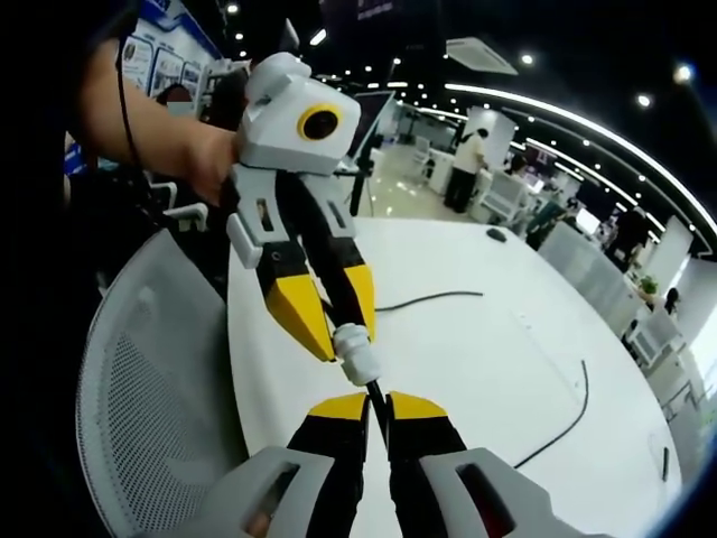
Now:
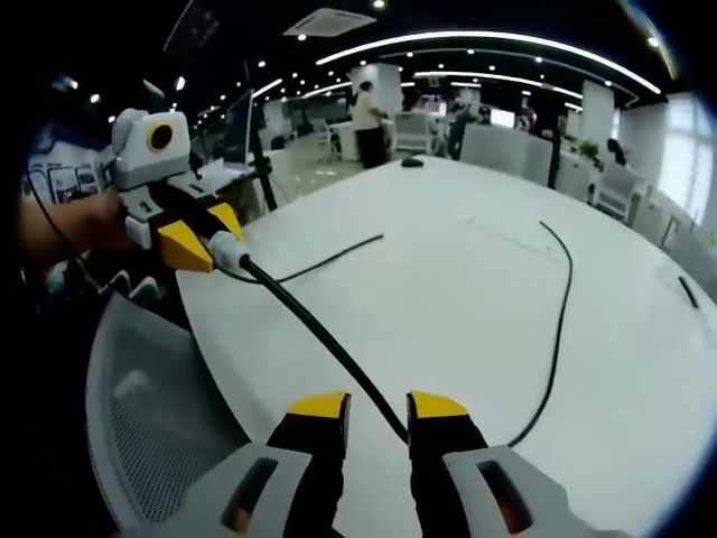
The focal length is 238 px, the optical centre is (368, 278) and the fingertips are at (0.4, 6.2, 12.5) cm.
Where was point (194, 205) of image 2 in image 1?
[327, 246]
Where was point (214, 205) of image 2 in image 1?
[353, 264]
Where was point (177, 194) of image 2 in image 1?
[311, 213]
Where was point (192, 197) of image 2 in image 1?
[329, 231]
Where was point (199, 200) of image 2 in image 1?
[337, 241]
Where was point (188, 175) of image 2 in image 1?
[330, 182]
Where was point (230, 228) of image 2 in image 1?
[364, 315]
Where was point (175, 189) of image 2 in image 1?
[310, 201]
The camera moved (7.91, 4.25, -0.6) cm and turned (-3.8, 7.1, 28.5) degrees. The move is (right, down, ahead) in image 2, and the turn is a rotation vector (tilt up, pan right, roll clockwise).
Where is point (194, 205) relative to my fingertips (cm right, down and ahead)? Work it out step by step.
In image 1: (327, 246)
Lens distortion: too large to triangulate
Depth ≈ 13.9 cm
Right of the camera ≈ -13.3 cm
Down from the camera ≈ -5.6 cm
From the fingertips = (right, down, depth) - fingertips = (-13.3, -5.6, 13.9) - (0.4, 6.2, 12.5) = (-13.7, -11.8, 1.4) cm
Is that point where the fingertips would close? no
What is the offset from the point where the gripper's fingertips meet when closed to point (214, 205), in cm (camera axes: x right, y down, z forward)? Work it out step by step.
In image 1: (353, 264)
Lens distortion: too large to triangulate
Depth ≈ 14.7 cm
Right of the camera ≈ -11.7 cm
Down from the camera ≈ -5.6 cm
From the fingertips = (right, down, depth) - fingertips = (-11.7, -5.6, 14.7) - (0.4, 6.2, 12.5) = (-12.1, -11.8, 2.2) cm
Is that point where the fingertips would close? no
